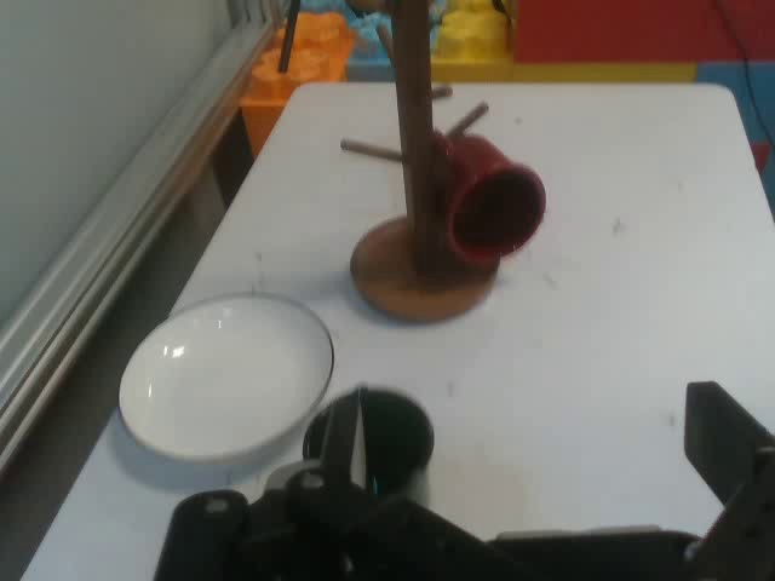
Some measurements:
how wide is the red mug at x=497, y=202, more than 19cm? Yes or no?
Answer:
No.
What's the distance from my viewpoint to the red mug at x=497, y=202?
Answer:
732mm.
